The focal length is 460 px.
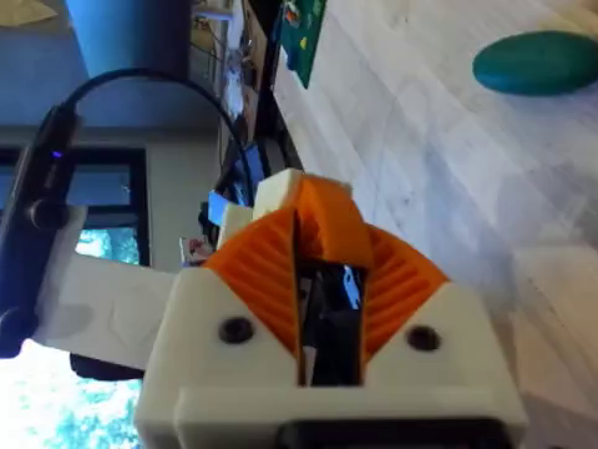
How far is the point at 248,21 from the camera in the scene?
1533 millimetres

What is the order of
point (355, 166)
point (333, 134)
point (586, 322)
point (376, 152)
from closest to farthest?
point (586, 322), point (376, 152), point (355, 166), point (333, 134)

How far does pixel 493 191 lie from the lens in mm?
314

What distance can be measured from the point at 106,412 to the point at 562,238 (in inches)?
105.03

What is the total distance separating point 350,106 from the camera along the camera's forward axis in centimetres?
54.0

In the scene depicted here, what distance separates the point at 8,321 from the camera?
0.274 m

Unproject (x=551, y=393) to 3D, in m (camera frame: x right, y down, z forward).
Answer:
(0.155, 0.104, 0.272)

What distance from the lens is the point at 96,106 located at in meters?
3.276

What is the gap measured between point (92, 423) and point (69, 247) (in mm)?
2521

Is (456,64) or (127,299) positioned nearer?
(127,299)

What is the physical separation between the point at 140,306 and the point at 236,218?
0.082 m

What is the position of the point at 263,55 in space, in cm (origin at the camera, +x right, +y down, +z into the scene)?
(-10.6, -51.0, 137.2)

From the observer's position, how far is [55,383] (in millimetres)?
2472

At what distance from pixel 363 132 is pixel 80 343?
35.5 cm

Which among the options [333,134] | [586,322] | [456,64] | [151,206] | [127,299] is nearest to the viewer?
[586,322]

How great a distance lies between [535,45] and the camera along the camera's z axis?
244mm

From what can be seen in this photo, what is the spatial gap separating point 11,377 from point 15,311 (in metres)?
2.632

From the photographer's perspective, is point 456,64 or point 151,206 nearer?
point 456,64

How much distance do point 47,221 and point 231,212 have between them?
12.1 cm

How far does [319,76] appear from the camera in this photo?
63.9cm

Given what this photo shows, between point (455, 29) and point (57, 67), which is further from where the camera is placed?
point (57, 67)

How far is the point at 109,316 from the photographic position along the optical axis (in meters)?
0.279

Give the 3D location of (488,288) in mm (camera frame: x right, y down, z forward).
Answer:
(137, 46, 322)
